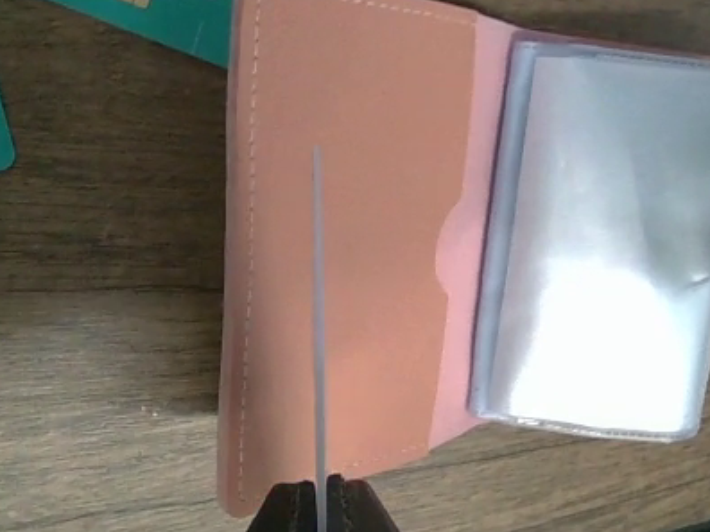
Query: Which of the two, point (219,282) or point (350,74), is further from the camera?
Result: point (219,282)
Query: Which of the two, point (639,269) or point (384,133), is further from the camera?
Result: point (639,269)
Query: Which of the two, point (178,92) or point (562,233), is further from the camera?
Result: point (562,233)
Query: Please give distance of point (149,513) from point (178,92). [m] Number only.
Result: 0.096
